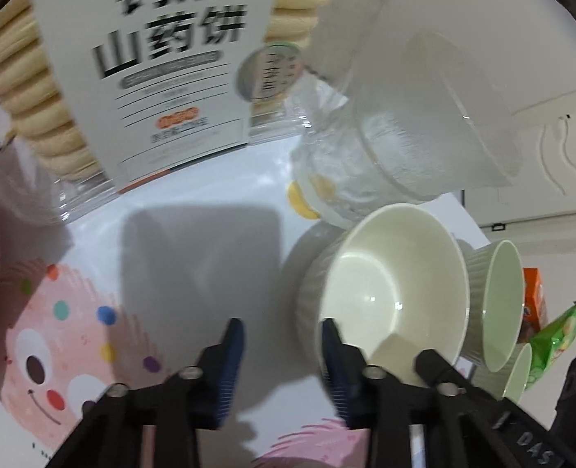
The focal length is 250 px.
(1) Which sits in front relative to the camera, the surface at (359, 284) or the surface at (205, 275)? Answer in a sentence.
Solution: The surface at (205, 275) is in front.
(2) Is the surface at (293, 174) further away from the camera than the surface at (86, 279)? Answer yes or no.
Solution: yes
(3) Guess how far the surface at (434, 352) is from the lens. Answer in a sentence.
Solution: That's 11.7 cm.
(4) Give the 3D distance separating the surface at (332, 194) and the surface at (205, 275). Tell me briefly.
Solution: Close to 8.5 cm.
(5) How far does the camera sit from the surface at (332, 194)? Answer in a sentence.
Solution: It's roughly 14.7 cm from the lens.
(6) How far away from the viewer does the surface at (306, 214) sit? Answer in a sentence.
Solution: Its depth is about 15.5 cm.
